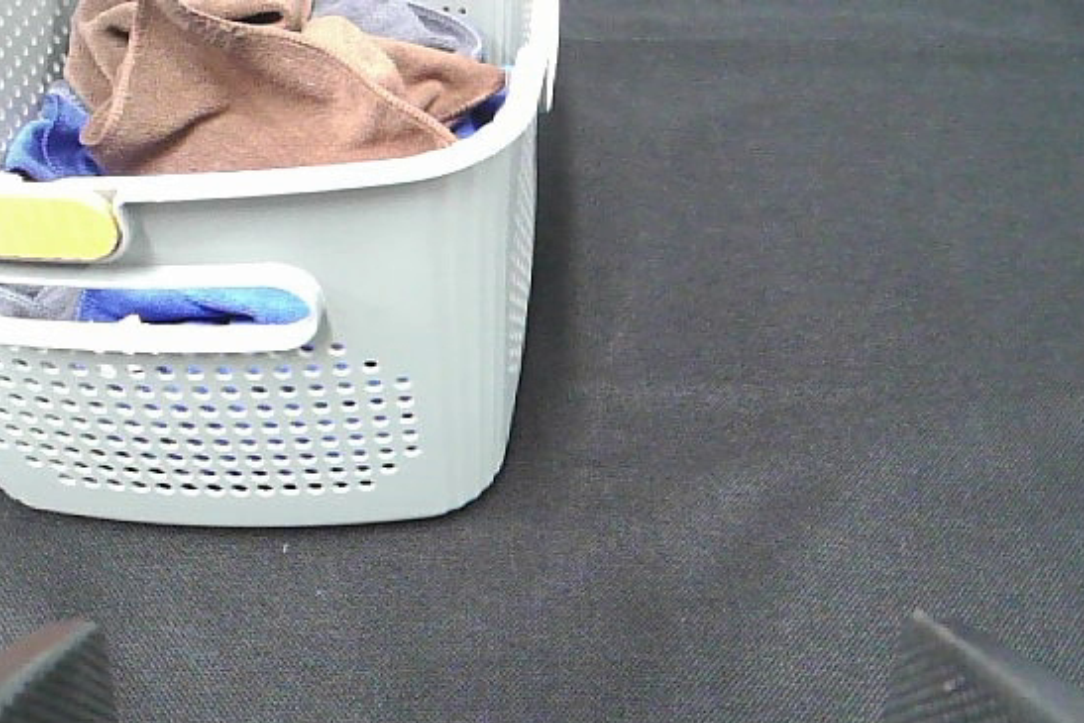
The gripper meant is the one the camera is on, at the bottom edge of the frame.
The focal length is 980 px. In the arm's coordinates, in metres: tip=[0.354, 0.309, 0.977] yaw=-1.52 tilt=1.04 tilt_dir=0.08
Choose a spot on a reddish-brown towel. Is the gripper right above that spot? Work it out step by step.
Reddish-brown towel: at (250, 90)
Where the gripper would land: below the picture
Offset right in the picture ≈ -0.120 m
Offset up in the picture ≈ 0.363 m
Picture right, in the arm's axes = (cos(yaw), sin(yaw)) = (cos(-1.52), sin(-1.52)) = (0.051, -0.999)
Picture up, in the arm's axes = (-sin(yaw), cos(yaw)) = (0.999, 0.051)
Move = offset right × picture right + offset up × picture up = -0.120 × (0.051, -0.999) + 0.363 × (0.999, 0.051) = (0.357, 0.138) m
Target = tip + move = (0.354, 0.309) + (0.357, 0.138) = (0.711, 0.447) m
Distance to move = √(0.357² + 0.138²) = 0.383 m
Lined up (within 0.02 m)? 0.383 ≥ 0.02, so no
